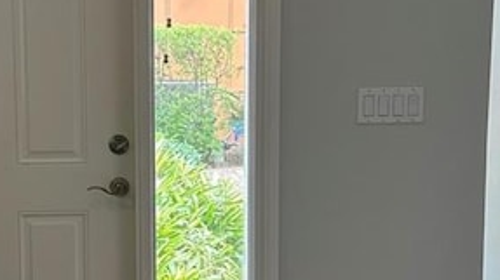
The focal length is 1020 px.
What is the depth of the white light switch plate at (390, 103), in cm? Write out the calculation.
Opposite edges: (357, 106), (424, 105)
Real span ≈ 20.3 cm
Apparent span = √((424 − 357)² + (106 − 105)²) = 67 px
Distance = focal length × real span ÷ apparent span = 1020 × 20.3 ÷ 67 = 309.0 cm
